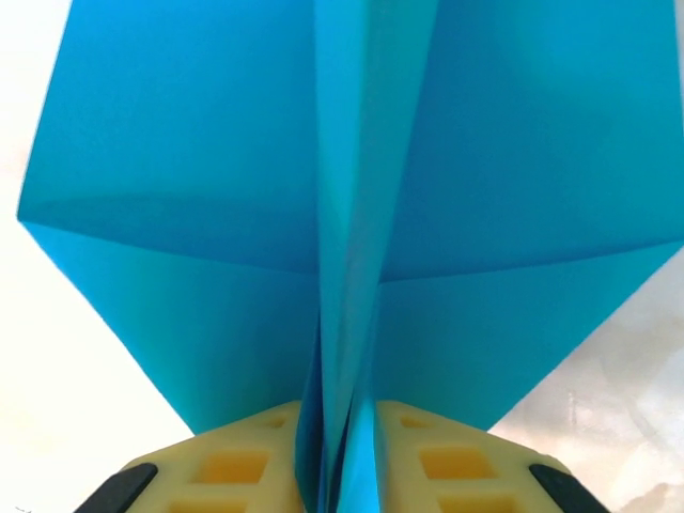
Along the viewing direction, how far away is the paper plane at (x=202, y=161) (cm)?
8.5
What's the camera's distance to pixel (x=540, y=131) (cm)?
8.1
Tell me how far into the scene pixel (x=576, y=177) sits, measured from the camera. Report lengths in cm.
8.4
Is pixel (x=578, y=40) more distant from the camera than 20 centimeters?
no
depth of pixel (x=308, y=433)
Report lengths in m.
0.082
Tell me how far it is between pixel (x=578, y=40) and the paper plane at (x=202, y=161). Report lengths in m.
0.075
